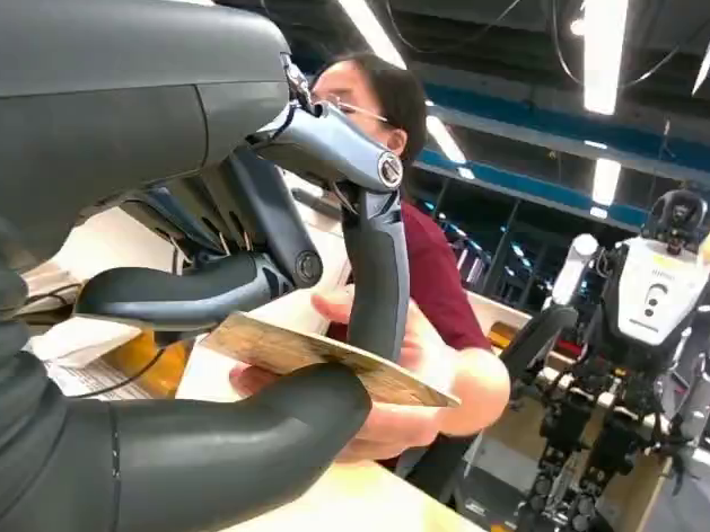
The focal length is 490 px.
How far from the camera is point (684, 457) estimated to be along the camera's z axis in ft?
5.052

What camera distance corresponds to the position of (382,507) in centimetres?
45.4

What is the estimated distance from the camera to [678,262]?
158.2cm

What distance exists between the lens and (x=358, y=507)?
0.439 meters

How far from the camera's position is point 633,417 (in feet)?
5.350

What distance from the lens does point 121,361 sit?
0.526m

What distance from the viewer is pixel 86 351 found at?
1.648ft
